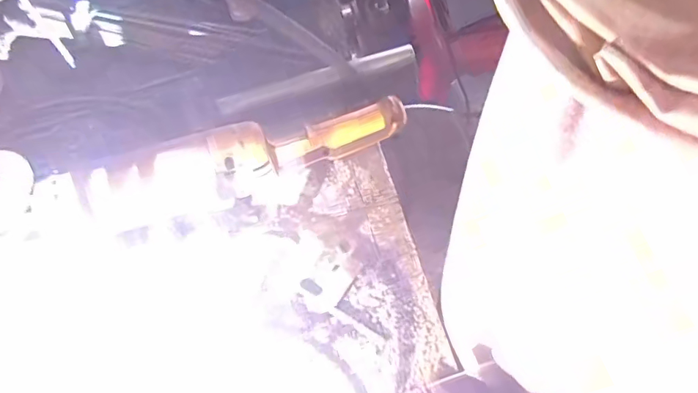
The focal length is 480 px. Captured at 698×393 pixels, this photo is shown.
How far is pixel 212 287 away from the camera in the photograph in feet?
1.332

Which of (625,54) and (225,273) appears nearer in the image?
(625,54)

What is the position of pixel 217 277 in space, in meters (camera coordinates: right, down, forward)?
(-0.113, 0.070, 0.411)

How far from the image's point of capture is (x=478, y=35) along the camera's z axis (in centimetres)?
149.3

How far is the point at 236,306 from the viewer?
399 millimetres

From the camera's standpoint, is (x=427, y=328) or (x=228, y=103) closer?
(x=427, y=328)

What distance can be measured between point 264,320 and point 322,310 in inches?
1.96

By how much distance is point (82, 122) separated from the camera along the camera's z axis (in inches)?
19.50

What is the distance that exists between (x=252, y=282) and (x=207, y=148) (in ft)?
0.392

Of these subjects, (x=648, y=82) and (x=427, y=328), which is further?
(x=427, y=328)

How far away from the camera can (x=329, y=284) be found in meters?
0.399

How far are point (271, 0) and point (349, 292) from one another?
37.4 centimetres

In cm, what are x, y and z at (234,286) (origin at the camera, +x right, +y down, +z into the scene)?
(-9.8, 7.7, 40.8)

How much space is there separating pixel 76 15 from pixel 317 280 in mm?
378

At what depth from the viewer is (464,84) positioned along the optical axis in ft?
5.160

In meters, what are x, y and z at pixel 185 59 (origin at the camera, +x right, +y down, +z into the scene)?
(-0.177, -0.149, 0.518)

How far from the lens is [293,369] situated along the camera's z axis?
373mm

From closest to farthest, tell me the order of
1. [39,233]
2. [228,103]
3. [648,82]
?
1. [648,82]
2. [39,233]
3. [228,103]

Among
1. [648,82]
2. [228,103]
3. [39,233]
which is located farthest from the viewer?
[228,103]

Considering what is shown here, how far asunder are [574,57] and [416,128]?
141.3 cm

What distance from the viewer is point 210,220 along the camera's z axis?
436mm

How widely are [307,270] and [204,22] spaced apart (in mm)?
304

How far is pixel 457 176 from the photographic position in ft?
5.289
